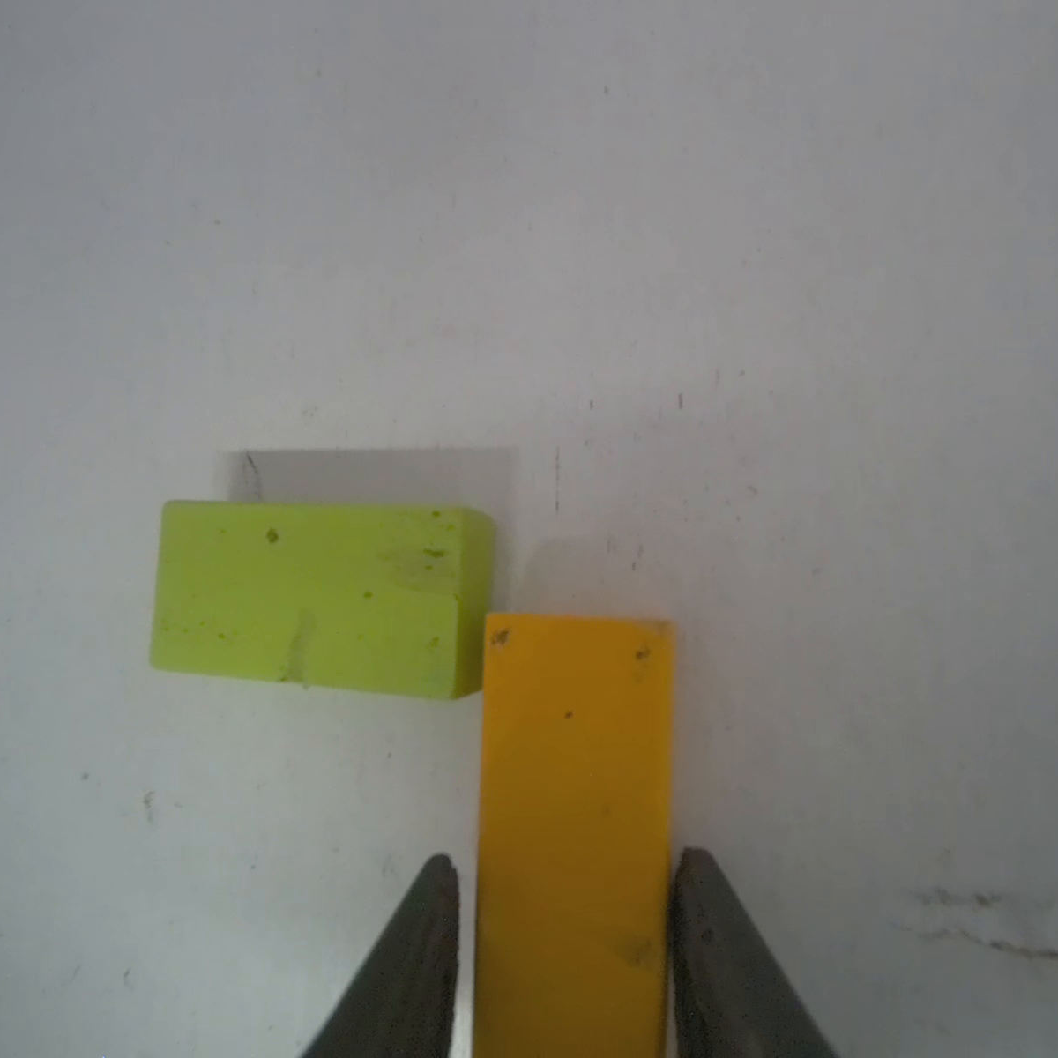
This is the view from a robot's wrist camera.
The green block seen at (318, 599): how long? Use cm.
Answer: 5.8 cm
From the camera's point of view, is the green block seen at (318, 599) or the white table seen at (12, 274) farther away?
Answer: The white table
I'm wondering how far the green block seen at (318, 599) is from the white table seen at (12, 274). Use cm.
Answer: 11.5 cm
